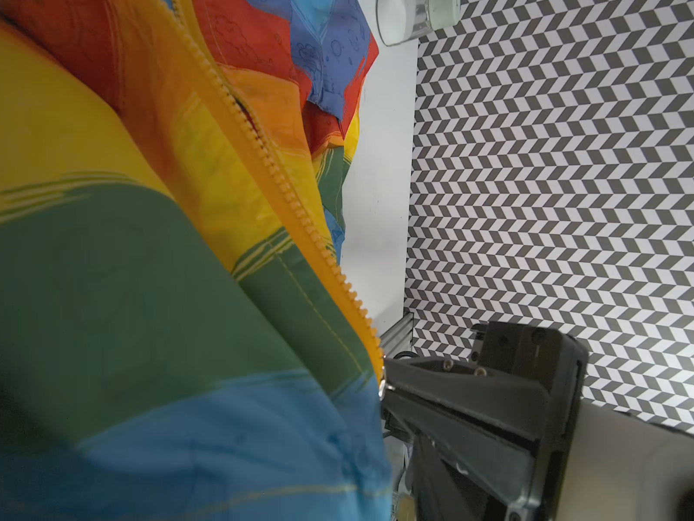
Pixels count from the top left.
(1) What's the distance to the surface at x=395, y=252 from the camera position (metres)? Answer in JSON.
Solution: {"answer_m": 0.630}
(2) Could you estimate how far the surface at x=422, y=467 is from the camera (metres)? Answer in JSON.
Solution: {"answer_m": 0.068}
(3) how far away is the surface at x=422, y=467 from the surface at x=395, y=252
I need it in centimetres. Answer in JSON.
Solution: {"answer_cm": 57.3}
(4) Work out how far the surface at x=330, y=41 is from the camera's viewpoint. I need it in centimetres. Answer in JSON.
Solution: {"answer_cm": 30.5}
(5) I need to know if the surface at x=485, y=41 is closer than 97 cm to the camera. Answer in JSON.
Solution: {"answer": true}
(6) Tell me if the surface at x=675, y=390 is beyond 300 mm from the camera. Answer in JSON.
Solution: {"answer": true}
